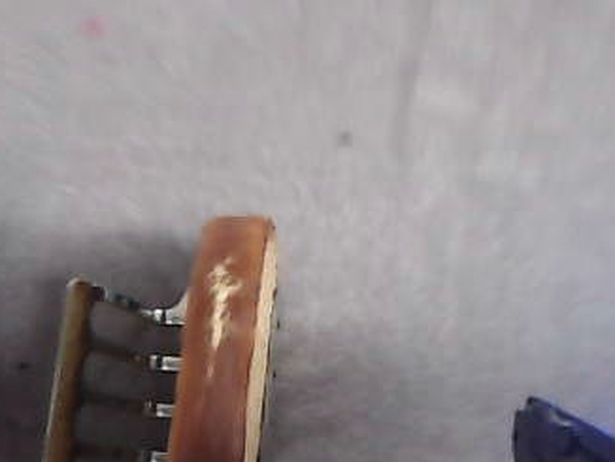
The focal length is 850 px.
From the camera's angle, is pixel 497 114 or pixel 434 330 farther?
pixel 497 114

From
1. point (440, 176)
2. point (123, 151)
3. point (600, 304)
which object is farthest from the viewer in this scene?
point (123, 151)

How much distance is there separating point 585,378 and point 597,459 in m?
0.24

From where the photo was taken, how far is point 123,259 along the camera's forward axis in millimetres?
364

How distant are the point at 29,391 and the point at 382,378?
0.15 meters

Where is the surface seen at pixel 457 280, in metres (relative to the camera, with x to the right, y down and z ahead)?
(0.059, 0.019, 0.343)

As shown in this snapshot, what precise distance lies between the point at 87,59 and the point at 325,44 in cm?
11.1

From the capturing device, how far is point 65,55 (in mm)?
398

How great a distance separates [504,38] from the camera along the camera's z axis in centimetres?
37.0

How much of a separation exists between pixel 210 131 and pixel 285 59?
4.6 centimetres

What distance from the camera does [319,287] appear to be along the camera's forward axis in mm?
349

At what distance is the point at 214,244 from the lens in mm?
221

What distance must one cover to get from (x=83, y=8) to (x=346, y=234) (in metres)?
0.17

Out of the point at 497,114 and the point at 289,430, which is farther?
the point at 497,114

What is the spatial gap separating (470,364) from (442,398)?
0.056ft

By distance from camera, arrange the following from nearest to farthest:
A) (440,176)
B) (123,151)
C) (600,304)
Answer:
1. (600,304)
2. (440,176)
3. (123,151)

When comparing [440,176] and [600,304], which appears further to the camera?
[440,176]

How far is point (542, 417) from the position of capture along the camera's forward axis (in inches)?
4.60

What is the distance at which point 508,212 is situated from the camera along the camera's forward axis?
348 millimetres

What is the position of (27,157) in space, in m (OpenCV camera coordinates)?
(-0.128, -0.034, 0.385)

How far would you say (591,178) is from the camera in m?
0.35

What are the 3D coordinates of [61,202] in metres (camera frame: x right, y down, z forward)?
(-0.110, -0.013, 0.376)

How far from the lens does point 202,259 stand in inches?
8.62
